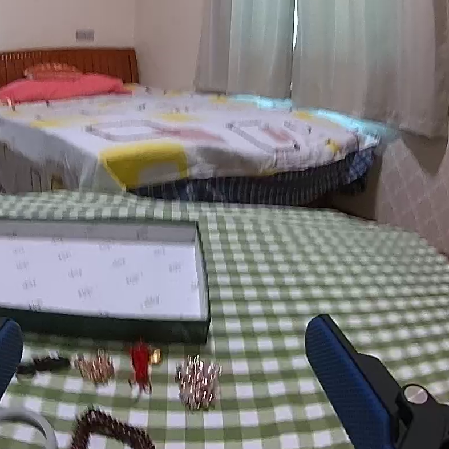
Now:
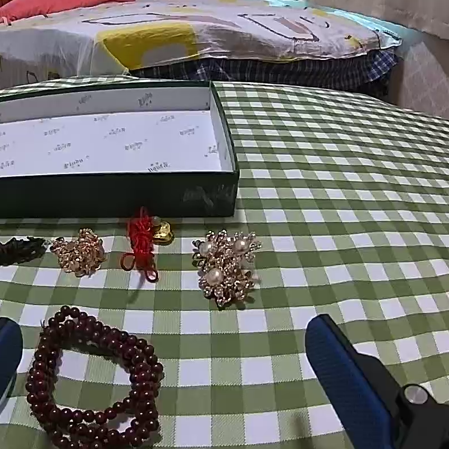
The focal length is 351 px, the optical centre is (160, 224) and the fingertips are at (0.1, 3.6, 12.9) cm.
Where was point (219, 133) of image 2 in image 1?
[199, 274]
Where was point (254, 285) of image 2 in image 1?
[216, 396]
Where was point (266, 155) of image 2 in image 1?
[235, 290]
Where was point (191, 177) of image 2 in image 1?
[176, 321]
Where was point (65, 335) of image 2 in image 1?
[91, 425]
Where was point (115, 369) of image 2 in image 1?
[124, 448]
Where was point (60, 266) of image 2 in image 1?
[82, 377]
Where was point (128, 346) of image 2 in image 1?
[133, 434]
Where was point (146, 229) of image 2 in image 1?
[143, 355]
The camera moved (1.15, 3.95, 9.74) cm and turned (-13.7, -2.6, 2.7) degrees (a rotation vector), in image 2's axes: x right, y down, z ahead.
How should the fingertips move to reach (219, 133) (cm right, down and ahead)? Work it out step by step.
In image 1: (199, 274)
Lens distortion: too large to triangulate
Depth by eye ~ 30.7 cm
Right of the camera ~ 5.3 cm
Down from the camera ~ -8.2 cm
Offset = (right, down, depth) - fingertips = (5.3, -8.2, 30.7) - (0.1, 3.6, 12.9) = (5.2, -11.8, 17.8) cm
Between the fingers? no
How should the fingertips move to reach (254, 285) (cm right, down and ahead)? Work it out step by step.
In image 1: (216, 396)
Lens distortion: too large to triangulate
Depth by eye ~ 17.8 cm
Right of the camera ~ 4.9 cm
Down from the camera ~ 3.2 cm
Offset = (right, down, depth) - fingertips = (4.9, 3.2, 17.8) - (0.1, 3.6, 12.9) = (4.8, -0.4, 4.9) cm
Between the fingers? no
